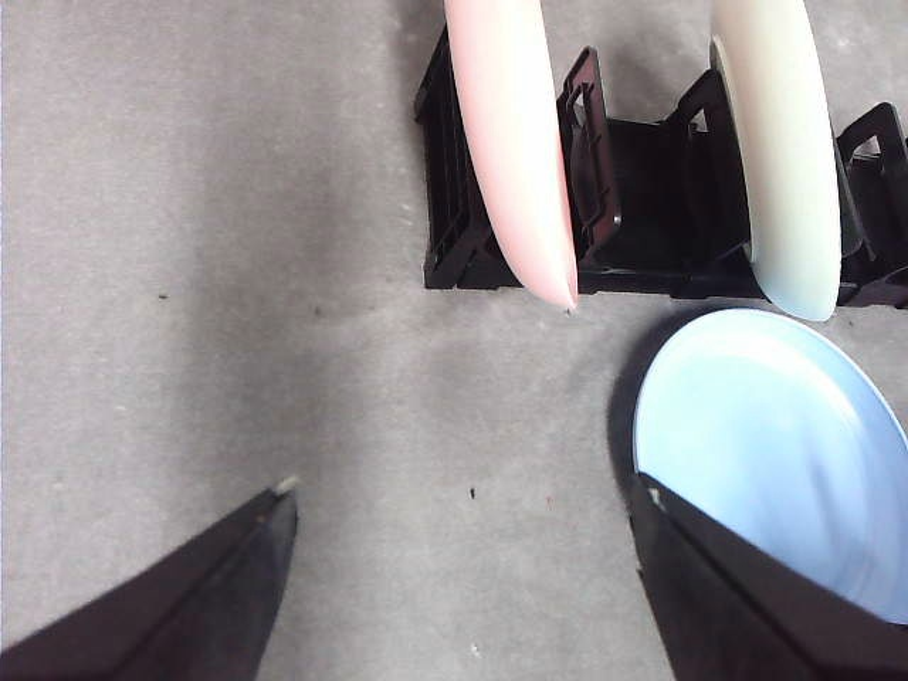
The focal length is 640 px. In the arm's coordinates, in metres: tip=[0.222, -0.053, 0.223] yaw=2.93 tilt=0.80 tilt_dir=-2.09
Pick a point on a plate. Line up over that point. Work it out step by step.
Plate: at (773, 441)
Going straight down, the gripper lands at: (343, 564)
Gap right in the image ≈ 0.253 m
Gap up in the image ≈ 0.073 m
Image right, in the arm's axes = (cos(yaw), sin(yaw)) = (cos(2.93), sin(2.93)) = (-0.978, 0.210)
Image up, in the arm's axes = (-sin(yaw), cos(yaw)) = (-0.210, -0.978)
Move = gap right · image right + gap up · image up = 0.253 · (-0.978, 0.210) + 0.073 · (-0.210, -0.978) = (-0.263, -0.018) m
Target = tip + move = (0.222, -0.053) + (-0.263, -0.018) = (-0.041, -0.071) m
Distance to move = √((-0.263)² + (-0.018)²) = 0.264 m
Lined up already (within 0.02 m)? 0.264 ≥ 0.02, so no
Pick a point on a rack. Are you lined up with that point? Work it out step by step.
Rack: at (653, 186)
Going straight down, the gripper lands at: (343, 564)
Gap right in the image ≈ 0.179 m
Gap up in the image ≈ 0.229 m
Image right, in the arm's axes = (cos(yaw), sin(yaw)) = (cos(2.93), sin(2.93)) = (-0.978, 0.210)
Image up, in the arm's axes = (-sin(yaw), cos(yaw)) = (-0.210, -0.978)
Move = gap right · image right + gap up · image up = 0.179 · (-0.978, 0.210) + 0.229 · (-0.210, -0.978) = (-0.223, -0.186) m
Target = tip + move = (0.222, -0.053) + (-0.223, -0.186) = (-0.001, -0.239) m
Distance to move = √((-0.223)² + (-0.186)²) = 0.290 m
Lined up (within 0.02 m)? 0.290 ≥ 0.02, so no
